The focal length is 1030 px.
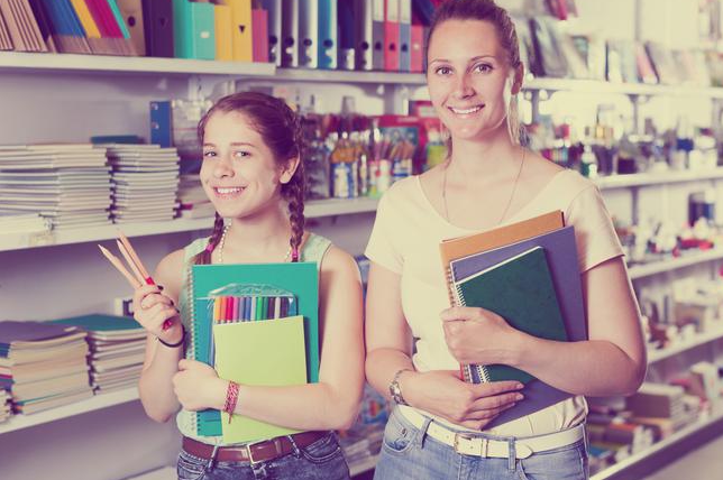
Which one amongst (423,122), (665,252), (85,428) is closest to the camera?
(85,428)

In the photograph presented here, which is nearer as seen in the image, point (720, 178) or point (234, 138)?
point (234, 138)

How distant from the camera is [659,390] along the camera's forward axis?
5.12m

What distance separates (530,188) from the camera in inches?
62.9

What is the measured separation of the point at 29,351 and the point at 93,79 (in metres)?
0.87

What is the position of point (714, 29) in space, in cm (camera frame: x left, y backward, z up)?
(-216, -627, 129)

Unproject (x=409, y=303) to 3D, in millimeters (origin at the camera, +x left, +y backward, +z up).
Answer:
(-78, -1675, -104)

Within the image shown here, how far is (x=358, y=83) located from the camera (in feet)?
12.9

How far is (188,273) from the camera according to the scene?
183 cm

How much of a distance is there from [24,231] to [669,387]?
372 centimetres

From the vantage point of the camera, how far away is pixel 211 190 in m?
1.75

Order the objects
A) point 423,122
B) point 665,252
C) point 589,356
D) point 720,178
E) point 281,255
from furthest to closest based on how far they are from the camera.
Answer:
point 720,178
point 665,252
point 423,122
point 281,255
point 589,356

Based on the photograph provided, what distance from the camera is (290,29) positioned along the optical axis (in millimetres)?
3176

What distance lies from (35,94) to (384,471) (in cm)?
163

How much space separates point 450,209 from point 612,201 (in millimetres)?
3988

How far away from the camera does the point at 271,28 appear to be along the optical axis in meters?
3.11

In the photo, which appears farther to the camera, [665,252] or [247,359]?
[665,252]

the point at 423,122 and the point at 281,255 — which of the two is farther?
the point at 423,122

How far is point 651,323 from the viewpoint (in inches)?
207

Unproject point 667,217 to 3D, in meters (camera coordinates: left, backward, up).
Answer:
(-1.76, -5.89, 0.13)

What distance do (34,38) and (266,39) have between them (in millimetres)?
824

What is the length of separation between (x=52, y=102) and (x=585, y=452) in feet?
6.09

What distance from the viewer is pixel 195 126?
297 centimetres
